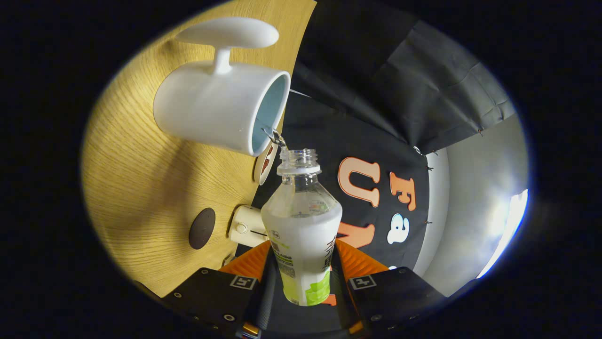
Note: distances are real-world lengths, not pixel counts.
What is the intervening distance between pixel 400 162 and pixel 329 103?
70.0cm

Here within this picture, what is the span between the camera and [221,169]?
9.98 inches

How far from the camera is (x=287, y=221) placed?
0.279 ft

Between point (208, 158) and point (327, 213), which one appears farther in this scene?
point (208, 158)

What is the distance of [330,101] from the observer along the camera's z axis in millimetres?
889

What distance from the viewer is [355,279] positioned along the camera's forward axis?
0.212ft

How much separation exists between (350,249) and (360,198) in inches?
28.45

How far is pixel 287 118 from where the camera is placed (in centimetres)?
87.7

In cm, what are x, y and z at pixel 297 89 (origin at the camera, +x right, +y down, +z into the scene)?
(-4.9, -63.3, 84.9)

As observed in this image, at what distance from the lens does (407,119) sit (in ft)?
2.715

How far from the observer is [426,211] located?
98.2 cm

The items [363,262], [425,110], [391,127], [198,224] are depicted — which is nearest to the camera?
[363,262]

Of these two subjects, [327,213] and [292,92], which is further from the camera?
[292,92]

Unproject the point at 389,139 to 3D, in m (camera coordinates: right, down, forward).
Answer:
(0.651, -0.320, 1.027)

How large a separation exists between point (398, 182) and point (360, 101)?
26.21 inches

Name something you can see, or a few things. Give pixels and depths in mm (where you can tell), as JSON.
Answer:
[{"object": "dark round disc", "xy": [202, 228], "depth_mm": 213}, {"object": "cup", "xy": [221, 106]}, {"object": "counter", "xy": [141, 188]}, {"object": "bottle", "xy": [301, 226], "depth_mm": 83}, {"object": "small white box", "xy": [247, 226], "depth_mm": 354}]

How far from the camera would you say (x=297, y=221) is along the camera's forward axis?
0.277ft

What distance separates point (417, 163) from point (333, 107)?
91.3cm
